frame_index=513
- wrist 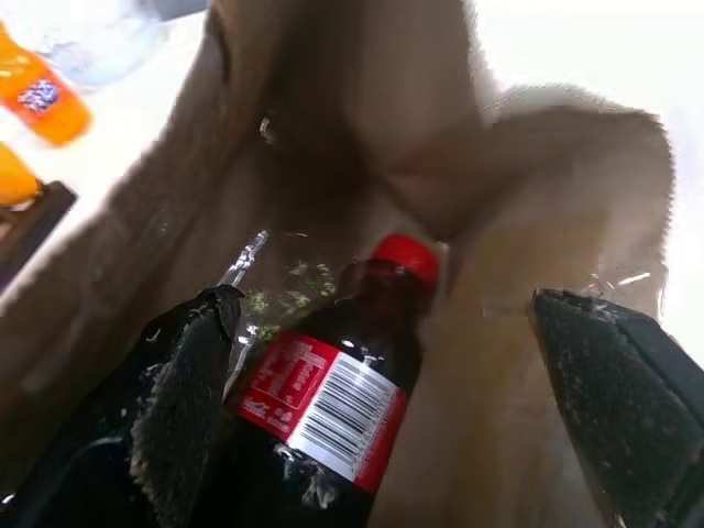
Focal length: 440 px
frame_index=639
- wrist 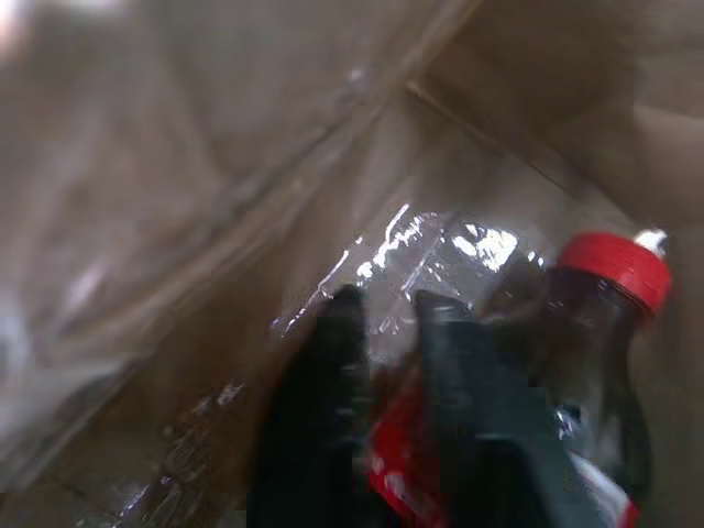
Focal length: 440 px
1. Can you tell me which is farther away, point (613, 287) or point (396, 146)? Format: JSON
{"answer": "point (396, 146)"}
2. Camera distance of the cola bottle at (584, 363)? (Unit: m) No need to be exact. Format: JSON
{"answer_m": 0.09}
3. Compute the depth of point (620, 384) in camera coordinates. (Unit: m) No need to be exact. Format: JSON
{"answer_m": 0.08}
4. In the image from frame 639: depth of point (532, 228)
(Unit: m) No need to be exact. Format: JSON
{"answer_m": 0.13}
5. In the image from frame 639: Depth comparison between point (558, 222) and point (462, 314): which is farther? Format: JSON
{"answer": "point (558, 222)"}
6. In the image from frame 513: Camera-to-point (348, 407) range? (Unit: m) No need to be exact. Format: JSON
{"answer_m": 0.11}
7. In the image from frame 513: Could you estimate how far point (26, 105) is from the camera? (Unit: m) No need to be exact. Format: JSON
{"answer_m": 0.45}
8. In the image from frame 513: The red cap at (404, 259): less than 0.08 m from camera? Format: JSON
{"answer": false}
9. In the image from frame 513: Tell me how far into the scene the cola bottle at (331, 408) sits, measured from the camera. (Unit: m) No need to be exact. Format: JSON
{"answer_m": 0.11}
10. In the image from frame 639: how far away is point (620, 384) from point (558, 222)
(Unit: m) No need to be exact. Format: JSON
{"answer_m": 0.06}
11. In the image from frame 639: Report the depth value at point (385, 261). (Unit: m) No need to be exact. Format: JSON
{"answer_m": 0.12}
